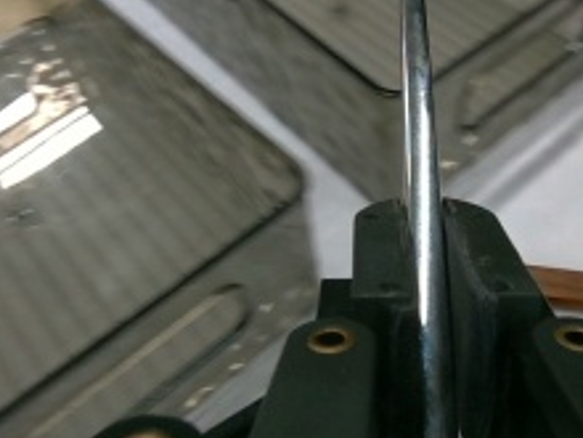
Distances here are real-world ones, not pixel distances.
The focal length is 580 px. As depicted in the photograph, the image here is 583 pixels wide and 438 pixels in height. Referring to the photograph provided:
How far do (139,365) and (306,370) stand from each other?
123 mm

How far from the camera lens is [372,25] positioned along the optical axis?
0.319m

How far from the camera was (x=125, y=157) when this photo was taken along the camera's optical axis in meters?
0.289

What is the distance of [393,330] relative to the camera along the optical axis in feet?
0.254

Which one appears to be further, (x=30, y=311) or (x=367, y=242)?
(x=30, y=311)

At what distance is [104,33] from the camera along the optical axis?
26.3 centimetres

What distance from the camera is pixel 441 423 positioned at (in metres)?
0.077

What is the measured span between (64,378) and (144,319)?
2.2 centimetres

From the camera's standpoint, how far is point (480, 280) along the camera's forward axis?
7.7cm

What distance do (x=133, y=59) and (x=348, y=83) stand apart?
10.2 cm

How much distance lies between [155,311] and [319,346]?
0.308 feet

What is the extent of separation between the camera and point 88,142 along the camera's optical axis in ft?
0.977

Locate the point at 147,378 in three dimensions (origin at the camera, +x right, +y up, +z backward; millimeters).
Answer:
(-43, -48, -182)

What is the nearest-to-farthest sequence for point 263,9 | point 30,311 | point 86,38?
point 263,9, point 30,311, point 86,38

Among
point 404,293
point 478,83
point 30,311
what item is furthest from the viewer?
point 30,311

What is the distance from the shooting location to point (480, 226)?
3.62 inches

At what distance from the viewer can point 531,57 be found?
0.229 metres

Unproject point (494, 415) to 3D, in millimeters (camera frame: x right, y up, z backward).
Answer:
(27, -26, -75)

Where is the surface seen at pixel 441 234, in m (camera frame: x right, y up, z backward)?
(0.025, -0.003, -0.094)

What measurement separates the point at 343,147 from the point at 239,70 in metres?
0.084

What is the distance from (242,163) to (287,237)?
47 millimetres

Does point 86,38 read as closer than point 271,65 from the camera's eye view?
No

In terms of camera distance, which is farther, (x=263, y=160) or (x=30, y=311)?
(x=30, y=311)
